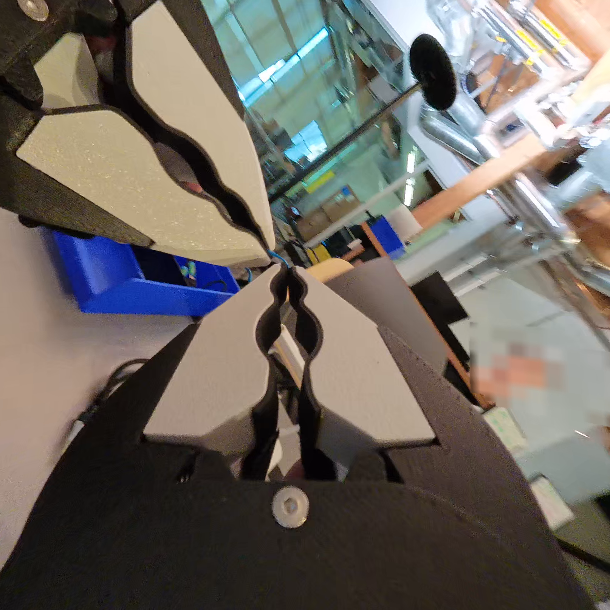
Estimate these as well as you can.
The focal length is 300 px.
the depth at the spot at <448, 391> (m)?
0.077
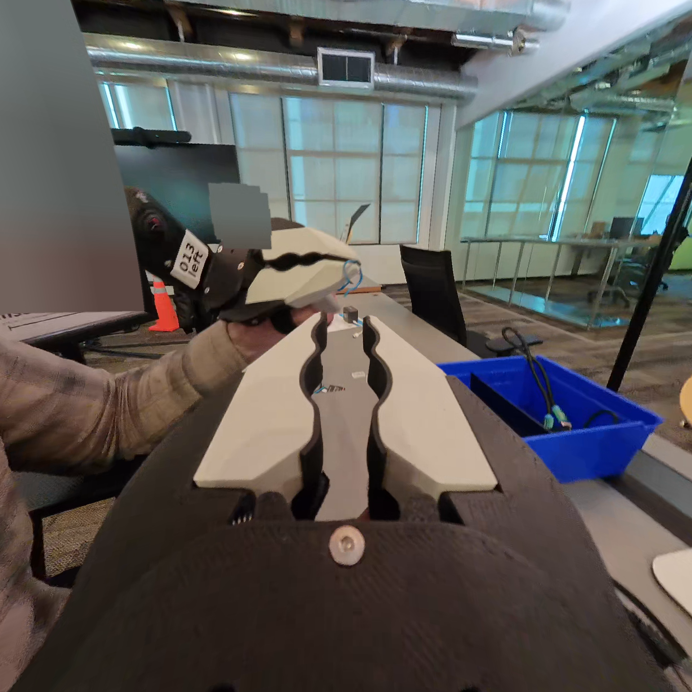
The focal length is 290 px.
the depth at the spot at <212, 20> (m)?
3.385
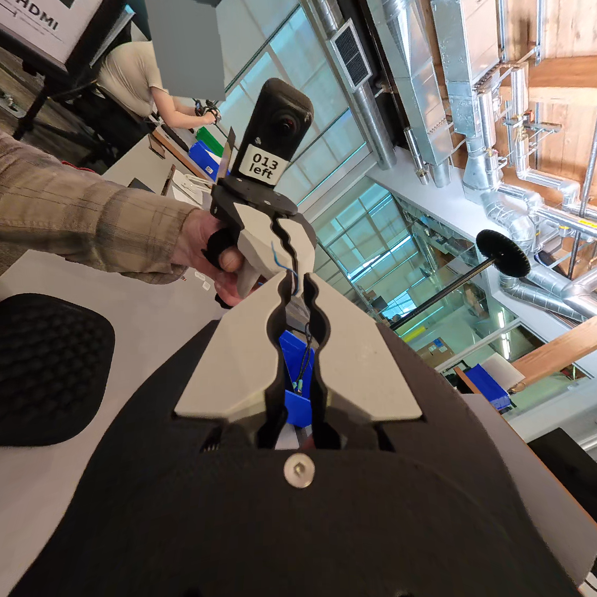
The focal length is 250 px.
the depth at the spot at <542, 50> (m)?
2.172
